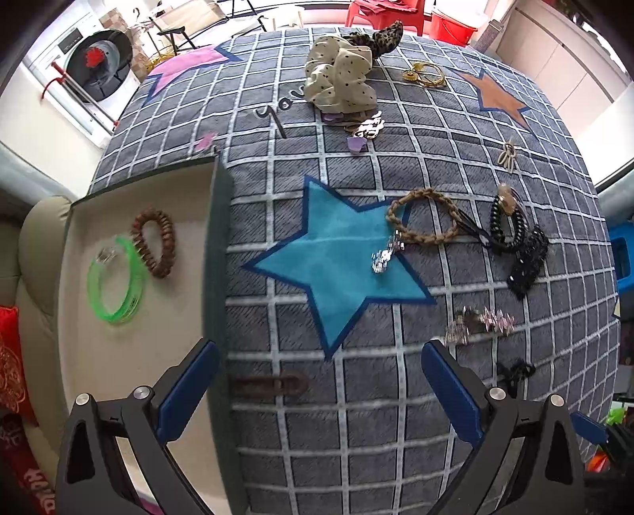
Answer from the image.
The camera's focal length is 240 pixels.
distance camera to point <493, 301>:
6 inches
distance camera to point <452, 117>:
8 inches
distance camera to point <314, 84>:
7 inches
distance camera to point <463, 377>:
3 inches
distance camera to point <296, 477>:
6 inches
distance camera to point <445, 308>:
6 inches
